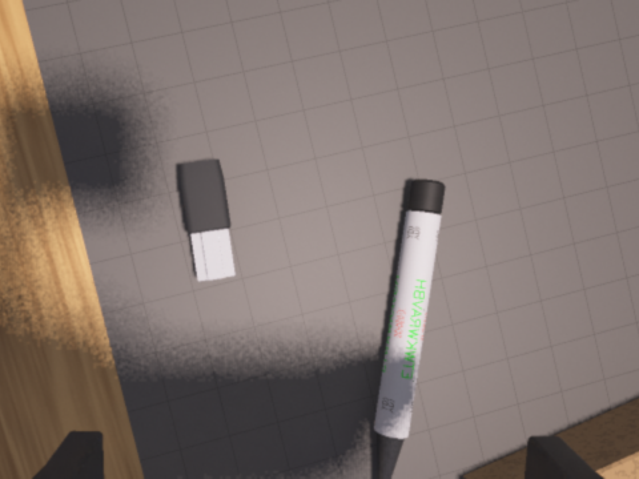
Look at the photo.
Q: Where along the depth axis is point column 485, row 305, counting from the camera? Measure in inches.
A: Approx. 7.8 inches
Q: Order point column 609, row 222 and point column 4, row 335 by distance to the camera: which is closest?
A: Point column 4, row 335
Q: Work out how far the marker seen at column 408, row 321 is from the camera's viewpoint. Measure in inches.
A: Approx. 7.2 inches
